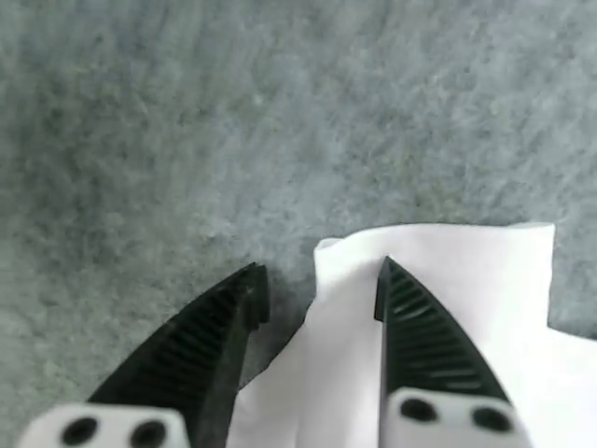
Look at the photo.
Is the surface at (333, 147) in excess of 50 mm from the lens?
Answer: Yes.
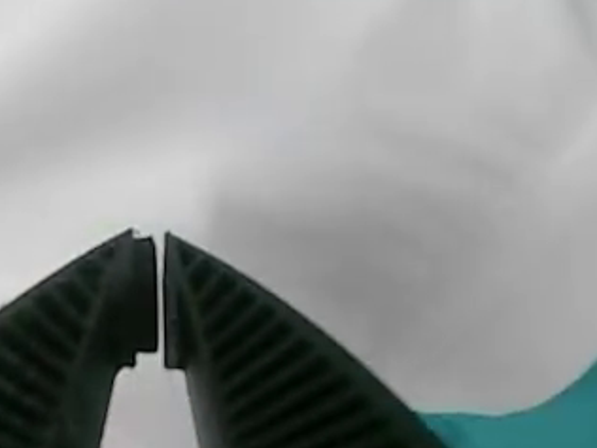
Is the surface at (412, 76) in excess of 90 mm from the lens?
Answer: Yes.
